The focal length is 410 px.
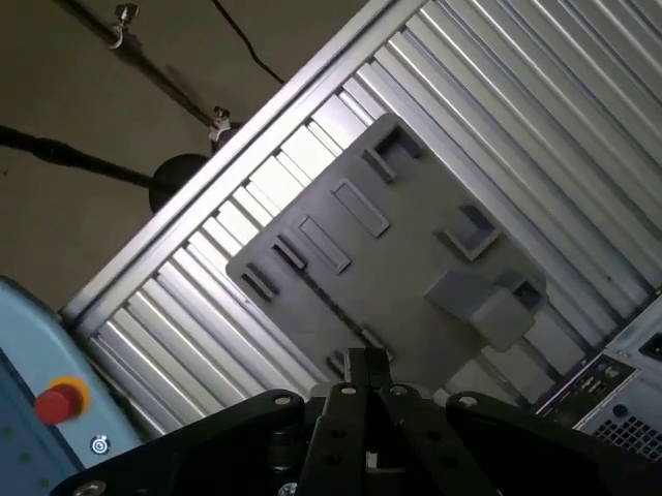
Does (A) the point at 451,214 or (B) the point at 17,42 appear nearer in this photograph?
(A) the point at 451,214

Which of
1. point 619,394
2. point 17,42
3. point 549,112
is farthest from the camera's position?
point 17,42

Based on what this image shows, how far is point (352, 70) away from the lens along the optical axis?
367mm

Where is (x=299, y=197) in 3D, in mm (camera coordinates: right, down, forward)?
(-29, -48, 363)

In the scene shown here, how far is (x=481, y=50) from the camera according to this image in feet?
1.198

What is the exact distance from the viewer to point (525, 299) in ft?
1.143

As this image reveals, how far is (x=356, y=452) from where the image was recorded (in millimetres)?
82

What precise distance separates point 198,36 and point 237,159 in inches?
38.55

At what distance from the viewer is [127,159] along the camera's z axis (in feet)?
3.763

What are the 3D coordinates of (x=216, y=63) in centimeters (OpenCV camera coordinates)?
(-32.4, -53.3, 114.5)

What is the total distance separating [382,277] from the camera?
0.368 m

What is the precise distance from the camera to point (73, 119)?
1.144m

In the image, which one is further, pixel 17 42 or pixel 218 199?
pixel 17 42

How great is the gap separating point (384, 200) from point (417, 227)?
0.038 meters

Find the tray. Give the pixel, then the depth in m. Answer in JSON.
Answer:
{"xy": [414, 258], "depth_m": 0.367}

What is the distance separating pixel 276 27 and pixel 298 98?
921 mm

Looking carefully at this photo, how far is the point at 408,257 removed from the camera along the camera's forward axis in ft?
1.204

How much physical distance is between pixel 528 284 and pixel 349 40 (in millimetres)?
263
